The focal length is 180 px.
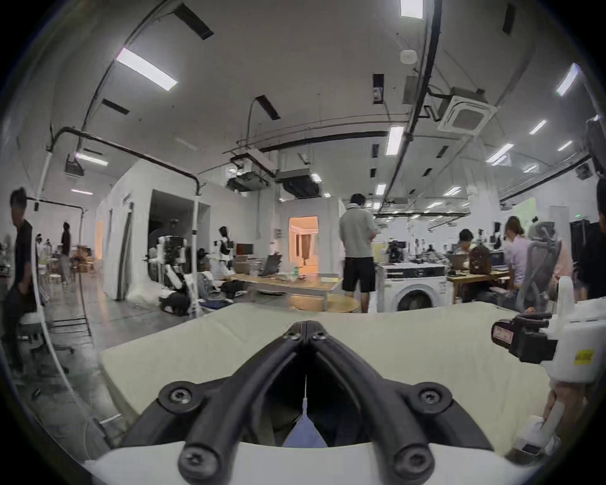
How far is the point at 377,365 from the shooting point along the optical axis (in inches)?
19.74

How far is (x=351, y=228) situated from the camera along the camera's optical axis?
2.196m

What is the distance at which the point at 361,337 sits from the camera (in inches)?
29.52

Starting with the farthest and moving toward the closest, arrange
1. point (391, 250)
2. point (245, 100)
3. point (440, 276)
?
point (245, 100) → point (391, 250) → point (440, 276)

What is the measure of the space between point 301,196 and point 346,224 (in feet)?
15.180

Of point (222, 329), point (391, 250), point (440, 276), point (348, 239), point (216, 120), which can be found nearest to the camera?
point (222, 329)

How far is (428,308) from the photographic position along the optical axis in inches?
40.28

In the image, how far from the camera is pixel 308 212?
669.5cm

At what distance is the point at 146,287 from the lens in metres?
2.396

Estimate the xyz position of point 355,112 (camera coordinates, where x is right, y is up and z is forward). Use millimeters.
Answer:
(1604, 4006, 4431)

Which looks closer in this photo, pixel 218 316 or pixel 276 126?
pixel 218 316

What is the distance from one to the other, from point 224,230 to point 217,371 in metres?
3.601

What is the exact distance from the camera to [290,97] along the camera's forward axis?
12.964 feet

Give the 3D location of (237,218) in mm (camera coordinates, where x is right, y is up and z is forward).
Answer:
(-2175, 835, 5699)

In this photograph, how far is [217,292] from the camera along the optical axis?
80.30 inches

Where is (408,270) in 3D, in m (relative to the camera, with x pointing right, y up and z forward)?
(0.885, -0.228, 1.342)

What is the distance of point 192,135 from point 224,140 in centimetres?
131.0

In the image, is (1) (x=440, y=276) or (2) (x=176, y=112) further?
(2) (x=176, y=112)

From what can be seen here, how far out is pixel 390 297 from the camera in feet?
4.487

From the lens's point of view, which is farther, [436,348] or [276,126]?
[276,126]

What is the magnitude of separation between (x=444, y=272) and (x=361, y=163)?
24.077 feet

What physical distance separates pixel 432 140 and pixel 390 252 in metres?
5.648

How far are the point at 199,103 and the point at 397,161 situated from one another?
20.201ft
